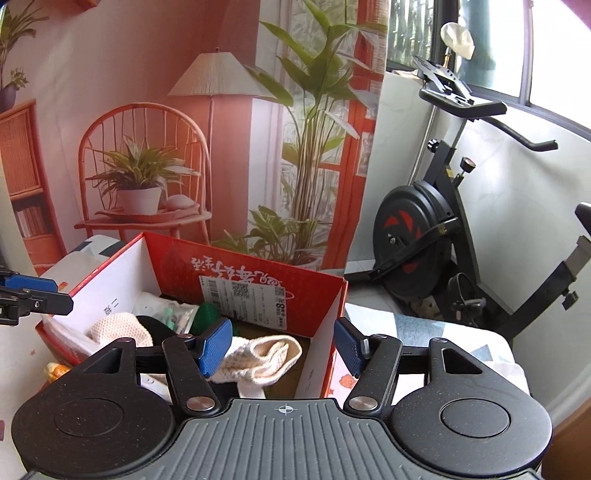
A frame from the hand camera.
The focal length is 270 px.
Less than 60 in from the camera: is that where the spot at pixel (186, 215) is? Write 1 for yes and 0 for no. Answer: 1
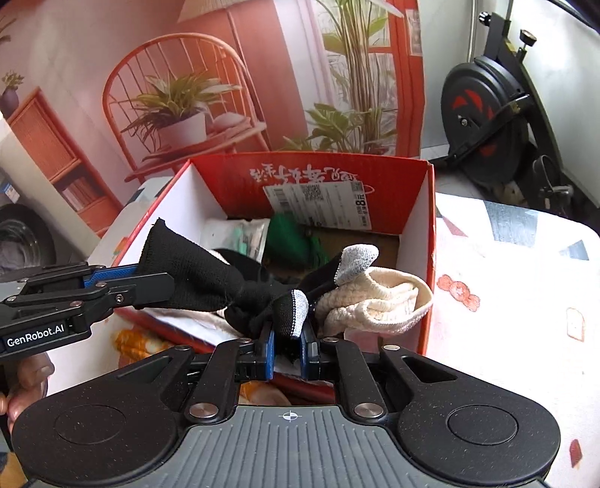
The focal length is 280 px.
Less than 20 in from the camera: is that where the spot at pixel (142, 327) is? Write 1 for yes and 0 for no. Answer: 1
